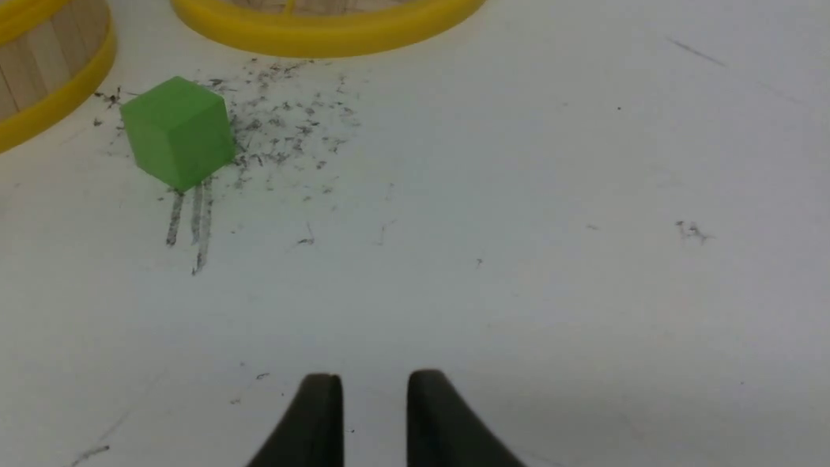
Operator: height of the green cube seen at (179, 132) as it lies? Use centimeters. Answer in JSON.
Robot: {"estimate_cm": 3.5}
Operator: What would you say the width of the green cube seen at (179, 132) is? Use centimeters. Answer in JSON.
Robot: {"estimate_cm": 4.9}
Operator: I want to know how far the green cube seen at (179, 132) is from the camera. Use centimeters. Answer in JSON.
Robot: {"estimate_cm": 31.4}
